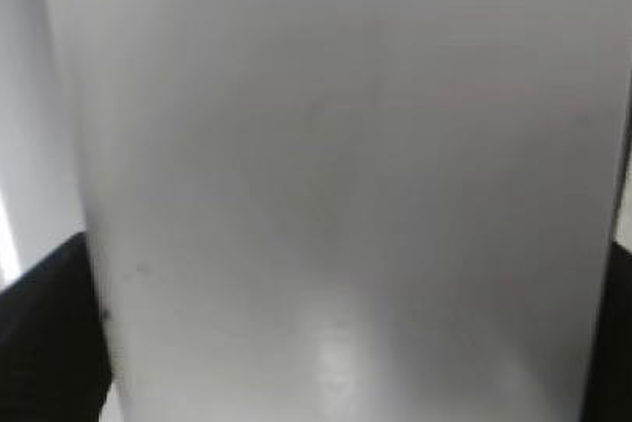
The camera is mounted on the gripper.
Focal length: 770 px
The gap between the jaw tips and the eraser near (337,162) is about 4 centimetres.
